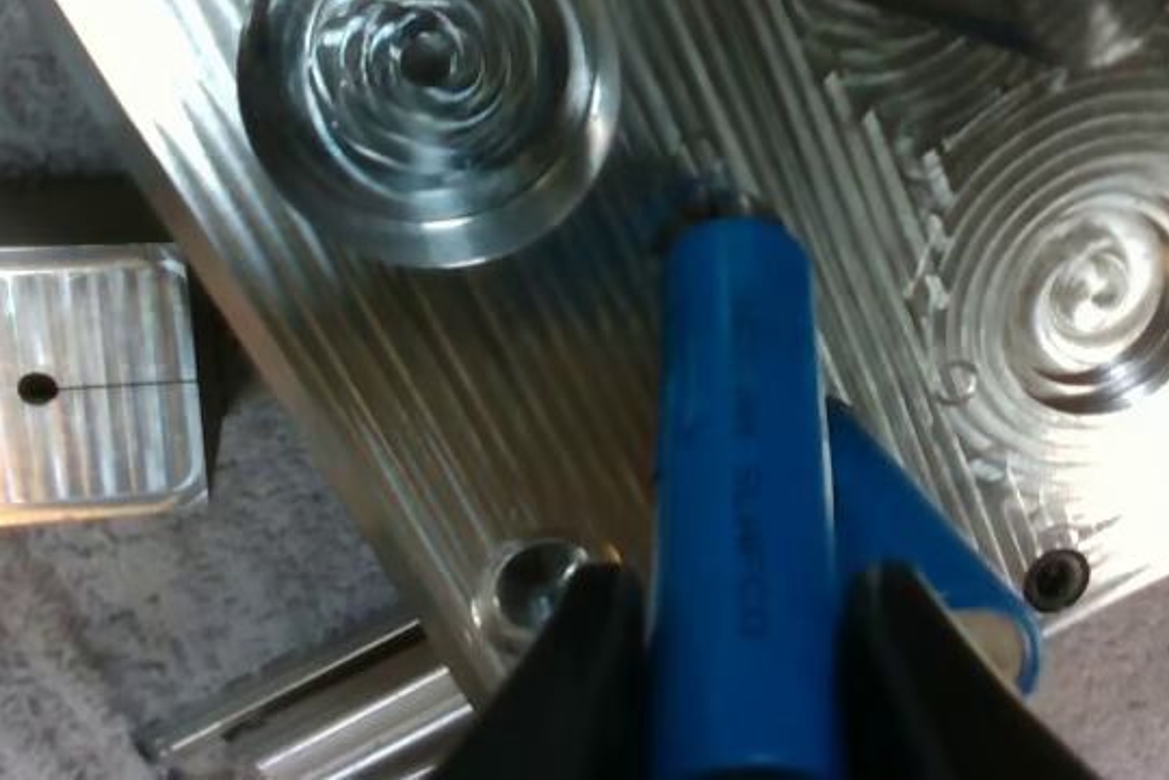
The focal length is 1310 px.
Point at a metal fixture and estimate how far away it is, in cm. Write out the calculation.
Location: (429, 66)
Endpoints: (239, 80), (618, 80)
Size in the image = 618 - 239 = 379 px
Real size ≈ 4.1 cm
Distance from the camera = focal length · real size / size in the image = 1310 · 4.1 / 379 = 14.2 cm
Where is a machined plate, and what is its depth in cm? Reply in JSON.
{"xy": [1083, 276], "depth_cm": 17.5}
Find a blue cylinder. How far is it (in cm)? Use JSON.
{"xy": [747, 605], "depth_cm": 10.6}
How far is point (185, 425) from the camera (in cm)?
17.9
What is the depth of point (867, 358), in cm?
17.0
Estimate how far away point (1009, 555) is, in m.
0.19
